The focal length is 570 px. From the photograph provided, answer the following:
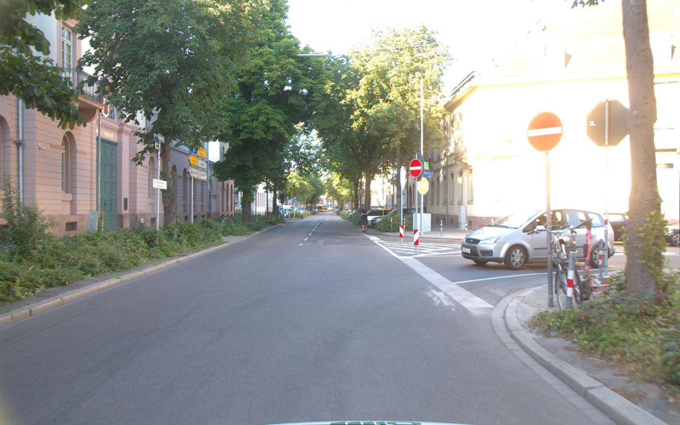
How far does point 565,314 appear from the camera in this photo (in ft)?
22.3

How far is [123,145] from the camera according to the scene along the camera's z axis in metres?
31.1

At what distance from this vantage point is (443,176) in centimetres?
4424

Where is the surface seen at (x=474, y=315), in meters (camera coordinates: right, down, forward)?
(1.81, 1.43, 8.03)

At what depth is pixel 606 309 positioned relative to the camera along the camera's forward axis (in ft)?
20.1

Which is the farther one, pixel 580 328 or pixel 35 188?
pixel 35 188

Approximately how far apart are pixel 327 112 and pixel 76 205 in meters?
16.6

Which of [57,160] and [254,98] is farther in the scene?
[254,98]

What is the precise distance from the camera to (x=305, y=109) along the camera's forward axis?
39119 mm

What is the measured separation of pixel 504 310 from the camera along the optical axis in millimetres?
8552

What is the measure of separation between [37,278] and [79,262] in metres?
2.53

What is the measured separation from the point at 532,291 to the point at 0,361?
809cm

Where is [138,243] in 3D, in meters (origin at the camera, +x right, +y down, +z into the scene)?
(-6.31, 1.00, 17.42)

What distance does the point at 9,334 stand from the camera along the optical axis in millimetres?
7350

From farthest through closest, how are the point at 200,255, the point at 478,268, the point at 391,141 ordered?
the point at 391,141 > the point at 200,255 > the point at 478,268

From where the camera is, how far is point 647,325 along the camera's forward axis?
19.5ft

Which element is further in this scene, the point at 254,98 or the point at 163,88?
the point at 254,98

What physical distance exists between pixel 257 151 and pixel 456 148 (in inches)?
502

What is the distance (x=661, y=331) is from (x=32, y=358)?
6338 millimetres

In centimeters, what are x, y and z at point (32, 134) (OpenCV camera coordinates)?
(-1149, -263, 2101)

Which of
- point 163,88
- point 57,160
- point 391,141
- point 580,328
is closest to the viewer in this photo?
point 580,328

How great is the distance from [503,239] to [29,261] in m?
10.8

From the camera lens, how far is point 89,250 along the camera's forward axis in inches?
524
